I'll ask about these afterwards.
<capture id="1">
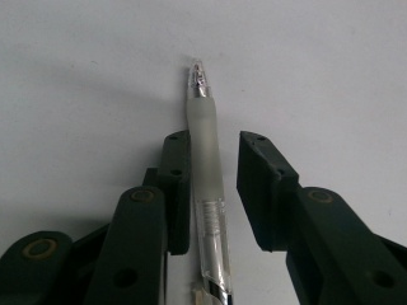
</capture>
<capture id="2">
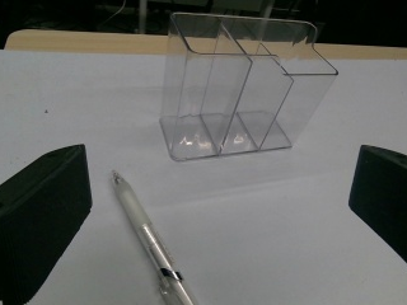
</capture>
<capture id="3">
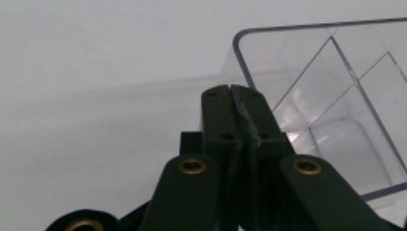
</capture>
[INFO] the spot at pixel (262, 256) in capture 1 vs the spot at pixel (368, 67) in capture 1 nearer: the spot at pixel (262, 256) in capture 1
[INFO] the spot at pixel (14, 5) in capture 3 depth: 22.4 centimetres
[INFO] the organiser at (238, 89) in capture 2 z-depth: 20.2 centimetres
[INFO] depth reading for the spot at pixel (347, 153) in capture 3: 21.8 centimetres
